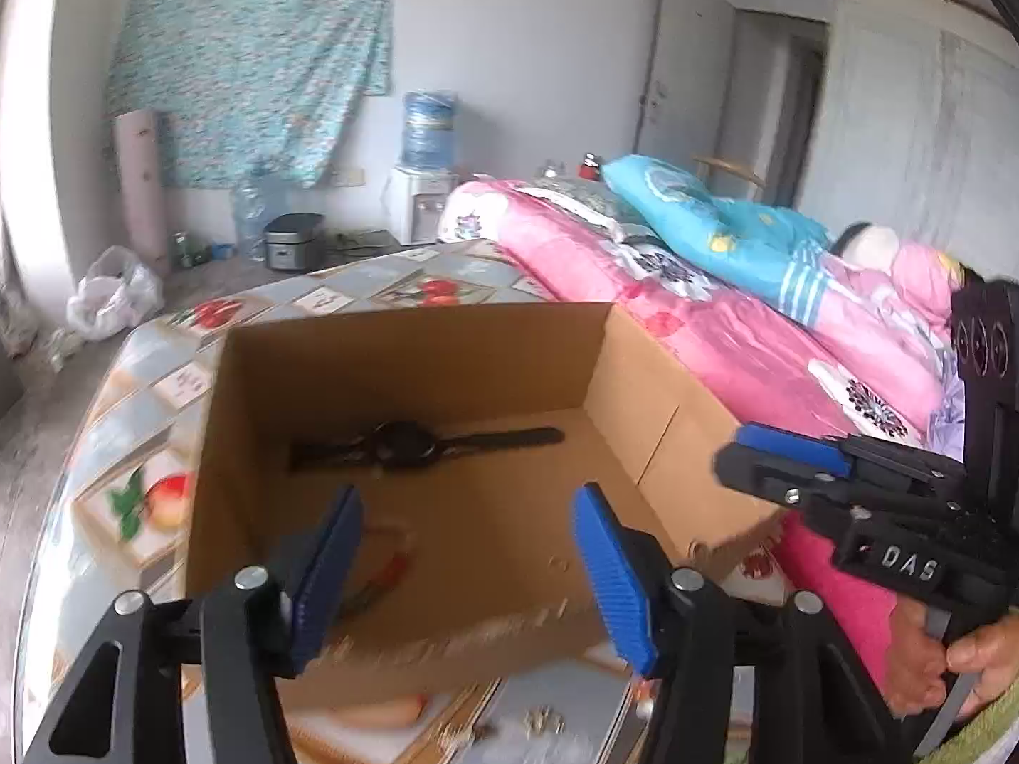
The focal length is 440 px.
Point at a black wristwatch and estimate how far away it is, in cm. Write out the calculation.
Pixel: (423, 443)
Edge pixels: (291, 447), (541, 447)
Apparent size = 541 - 291 = 250 px
Actual size ~ 20.2 cm
Depth = focal length * actual size / apparent size = 440 * 20.2 / 250 = 35.6 cm
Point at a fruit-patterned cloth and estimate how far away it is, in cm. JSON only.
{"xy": [127, 436], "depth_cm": 30.7}
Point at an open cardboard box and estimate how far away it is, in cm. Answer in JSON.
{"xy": [419, 351], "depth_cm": 31.7}
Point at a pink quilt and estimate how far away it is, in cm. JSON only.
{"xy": [747, 351], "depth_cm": 46.7}
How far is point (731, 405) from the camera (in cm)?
39.8
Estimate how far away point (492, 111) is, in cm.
186.4
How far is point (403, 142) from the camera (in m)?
1.800
